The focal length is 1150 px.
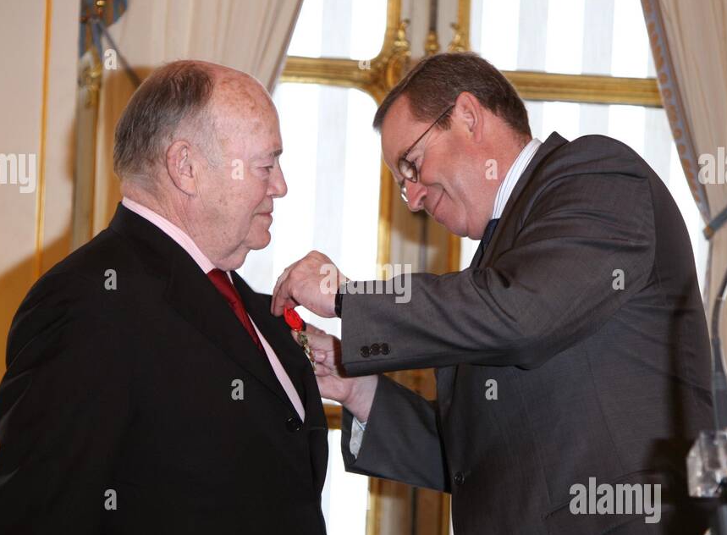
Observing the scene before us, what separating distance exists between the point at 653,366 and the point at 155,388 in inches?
40.8

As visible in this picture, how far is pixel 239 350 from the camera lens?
227 cm

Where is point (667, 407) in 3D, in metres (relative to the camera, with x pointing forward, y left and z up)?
(2.37, -0.63, -0.29)

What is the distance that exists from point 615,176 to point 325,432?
32.8 inches

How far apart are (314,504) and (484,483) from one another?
36 cm

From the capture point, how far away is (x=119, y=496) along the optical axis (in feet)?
6.90

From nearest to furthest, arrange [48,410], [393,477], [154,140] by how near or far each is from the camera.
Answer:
[48,410]
[154,140]
[393,477]

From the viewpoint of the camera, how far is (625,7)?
4.90 meters

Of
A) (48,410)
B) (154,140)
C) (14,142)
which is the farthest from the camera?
(14,142)

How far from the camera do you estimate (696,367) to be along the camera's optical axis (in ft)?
8.02

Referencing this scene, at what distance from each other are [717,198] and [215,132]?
2.78m

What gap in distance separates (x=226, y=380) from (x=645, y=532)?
876mm

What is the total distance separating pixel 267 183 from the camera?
8.05 ft

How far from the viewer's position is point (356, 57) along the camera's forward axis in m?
4.77

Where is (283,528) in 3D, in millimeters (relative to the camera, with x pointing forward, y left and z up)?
(2233, 157, -514)

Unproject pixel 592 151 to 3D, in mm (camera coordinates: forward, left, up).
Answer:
(2456, -489, 246)

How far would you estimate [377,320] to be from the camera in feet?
7.37

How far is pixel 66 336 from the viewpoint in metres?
2.08

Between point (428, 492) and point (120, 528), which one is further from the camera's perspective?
point (428, 492)

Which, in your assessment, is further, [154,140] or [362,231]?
[362,231]

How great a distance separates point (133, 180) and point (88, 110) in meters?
2.18

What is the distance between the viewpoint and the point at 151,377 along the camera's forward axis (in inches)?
84.5
